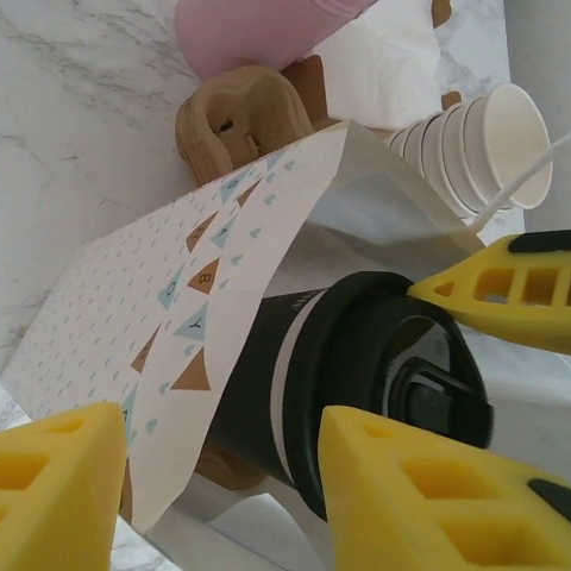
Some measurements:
Quick one: lateral offset from the jaws to the takeout coffee near (376, 381)? Tell me briefly.
Answer: 4.2 centimeters to the right.
What forward advance puts the fingertips level with the takeout coffee near (376, 381)? Tell me briefly.
Answer: Close to 3.1 centimeters.
